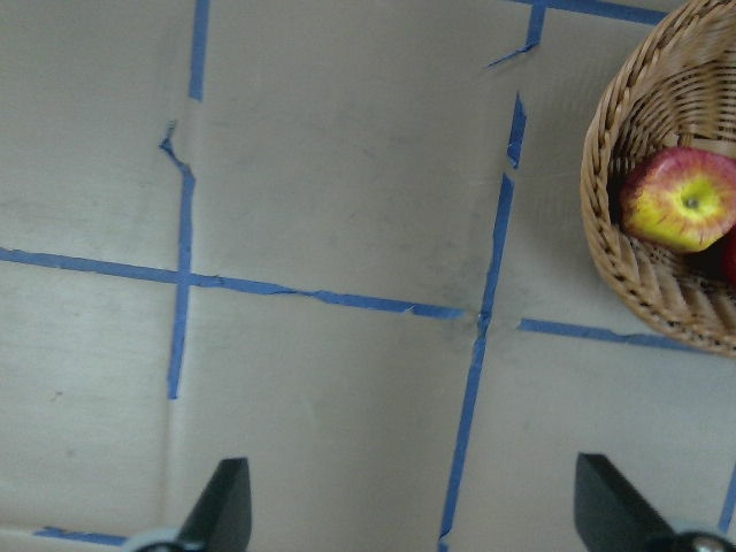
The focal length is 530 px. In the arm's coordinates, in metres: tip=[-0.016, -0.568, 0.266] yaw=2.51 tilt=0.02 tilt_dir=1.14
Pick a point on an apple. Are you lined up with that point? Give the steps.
Apple: pixel (679, 196)
Spot straight below the gripper: (385, 312)
Error right in the image ≈ 0.196 m
Error up in the image ≈ 0.086 m
Image right, in the arm's axes = (cos(yaw), sin(yaw)) = (cos(2.51), sin(2.51)) = (-0.807, 0.590)
Image up, in the arm's axes = (-sin(yaw), cos(yaw)) = (-0.590, -0.807)
Move = error right × image right + error up × image up = 0.196 × (-0.807, 0.590) + 0.086 × (-0.590, -0.807) = (-0.209, 0.046) m
Target = tip + move = (-0.016, -0.568) + (-0.209, 0.046) = (-0.225, -0.522) m
Distance to move = √((-0.209)² + 0.046²) = 0.214 m
Lined up (within 0.02 m)? 0.214 ≥ 0.02, so no
